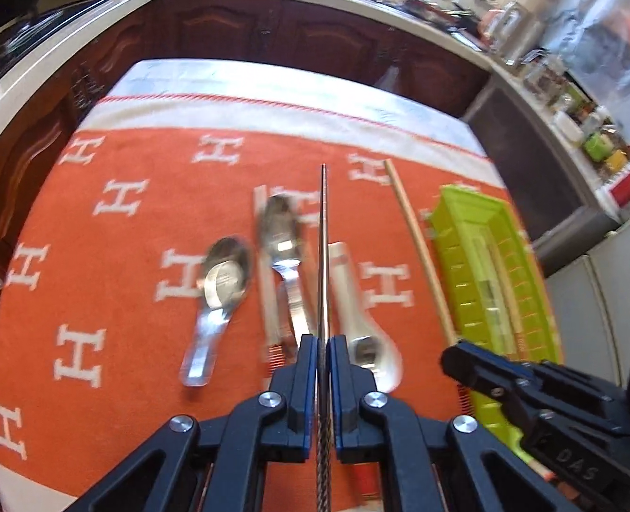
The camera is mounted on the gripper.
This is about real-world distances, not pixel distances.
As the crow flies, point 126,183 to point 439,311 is 337 millimetres.
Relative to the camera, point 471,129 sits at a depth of 888 millimetres.
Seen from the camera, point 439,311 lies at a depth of 264 millimetres.
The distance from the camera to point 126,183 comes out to 239 millimetres.
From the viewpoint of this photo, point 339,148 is 340 millimetres away.
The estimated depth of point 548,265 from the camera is 642 millimetres.
